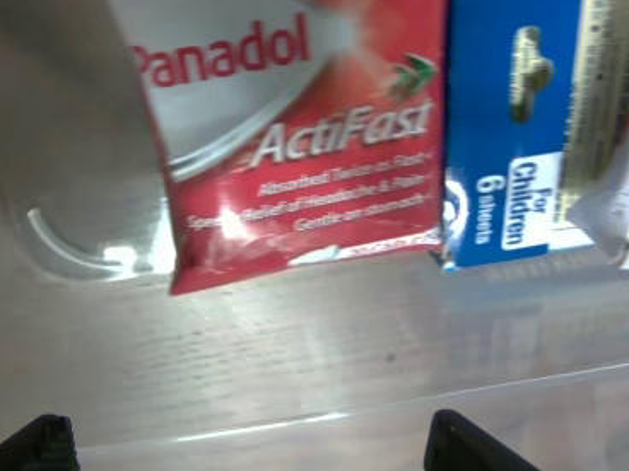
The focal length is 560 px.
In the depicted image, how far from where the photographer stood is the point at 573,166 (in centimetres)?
14.3

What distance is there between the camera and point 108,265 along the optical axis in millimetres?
164

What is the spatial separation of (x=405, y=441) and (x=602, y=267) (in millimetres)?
94

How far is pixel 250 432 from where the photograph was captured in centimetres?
20.3

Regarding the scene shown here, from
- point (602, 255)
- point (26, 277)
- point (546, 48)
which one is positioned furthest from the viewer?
point (602, 255)

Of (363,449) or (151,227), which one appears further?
(363,449)

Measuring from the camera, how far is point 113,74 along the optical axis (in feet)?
0.466

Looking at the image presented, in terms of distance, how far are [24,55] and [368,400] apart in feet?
0.525

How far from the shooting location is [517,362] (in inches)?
8.42

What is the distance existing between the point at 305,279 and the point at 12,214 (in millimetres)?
91

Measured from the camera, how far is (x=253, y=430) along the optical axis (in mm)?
203

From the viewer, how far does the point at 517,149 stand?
0.139 metres

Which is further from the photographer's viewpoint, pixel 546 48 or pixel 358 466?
pixel 358 466

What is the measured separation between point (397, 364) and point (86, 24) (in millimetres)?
149

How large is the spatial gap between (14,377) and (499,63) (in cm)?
17.0

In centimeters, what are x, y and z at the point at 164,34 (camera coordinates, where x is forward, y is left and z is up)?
(10.5, 2.9, 3.9)

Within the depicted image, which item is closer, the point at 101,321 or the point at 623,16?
the point at 623,16

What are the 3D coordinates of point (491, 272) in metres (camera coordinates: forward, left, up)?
(0.194, -0.058, -0.012)

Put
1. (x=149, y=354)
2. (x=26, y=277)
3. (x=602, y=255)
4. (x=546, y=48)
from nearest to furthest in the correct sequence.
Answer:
(x=546, y=48)
(x=26, y=277)
(x=149, y=354)
(x=602, y=255)

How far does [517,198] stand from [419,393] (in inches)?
3.73

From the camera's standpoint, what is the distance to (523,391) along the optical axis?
0.725 ft

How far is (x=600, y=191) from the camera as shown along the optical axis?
14.0 centimetres

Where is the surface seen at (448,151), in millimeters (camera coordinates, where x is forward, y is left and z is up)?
(135, -31, 20)
